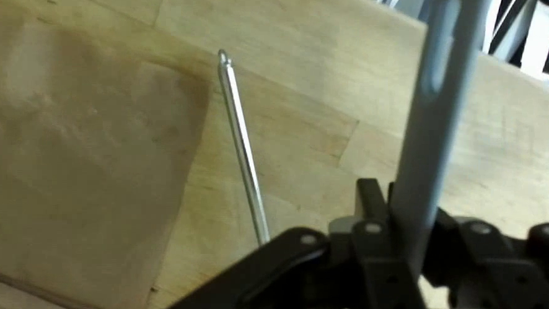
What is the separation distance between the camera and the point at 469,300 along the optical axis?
99 millimetres

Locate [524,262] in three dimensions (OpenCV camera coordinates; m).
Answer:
(0.057, 0.025, 0.099)

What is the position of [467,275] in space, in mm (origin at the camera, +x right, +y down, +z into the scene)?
(44, 28, 100)

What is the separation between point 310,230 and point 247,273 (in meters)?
0.025

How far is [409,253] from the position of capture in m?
0.136

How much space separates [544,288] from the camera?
0.090 metres

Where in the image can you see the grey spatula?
(430, 129)

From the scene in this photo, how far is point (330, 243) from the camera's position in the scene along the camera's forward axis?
122 millimetres

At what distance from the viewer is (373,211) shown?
0.458ft

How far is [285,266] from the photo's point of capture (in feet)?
0.355

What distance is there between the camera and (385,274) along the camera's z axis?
9.7 centimetres

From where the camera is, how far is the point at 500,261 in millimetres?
101
